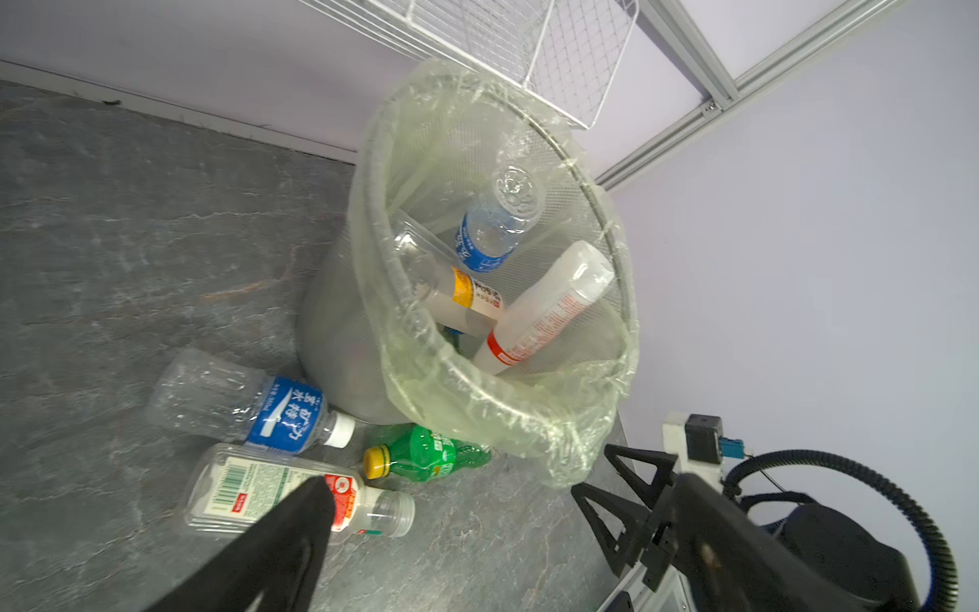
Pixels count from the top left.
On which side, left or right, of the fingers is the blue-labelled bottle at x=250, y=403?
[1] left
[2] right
[1] left
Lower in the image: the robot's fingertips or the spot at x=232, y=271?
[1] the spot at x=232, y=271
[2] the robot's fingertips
[2] the robot's fingertips
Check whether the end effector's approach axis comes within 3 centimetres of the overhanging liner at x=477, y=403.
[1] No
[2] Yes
[1] No
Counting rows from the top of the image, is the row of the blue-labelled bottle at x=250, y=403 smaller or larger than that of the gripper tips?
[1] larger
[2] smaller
[2] smaller
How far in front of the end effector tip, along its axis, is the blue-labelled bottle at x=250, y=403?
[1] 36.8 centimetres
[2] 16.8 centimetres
[2] 16.8 centimetres
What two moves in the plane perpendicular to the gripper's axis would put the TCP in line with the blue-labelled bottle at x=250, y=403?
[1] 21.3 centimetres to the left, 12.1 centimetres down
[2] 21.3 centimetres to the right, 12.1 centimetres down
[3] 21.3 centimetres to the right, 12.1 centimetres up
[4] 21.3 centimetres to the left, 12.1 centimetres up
[1] 21.3 centimetres to the left, 12.1 centimetres down
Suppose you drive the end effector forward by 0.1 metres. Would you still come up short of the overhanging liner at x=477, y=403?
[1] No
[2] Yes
[1] No
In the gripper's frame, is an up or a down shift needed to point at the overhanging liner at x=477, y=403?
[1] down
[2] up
[1] down
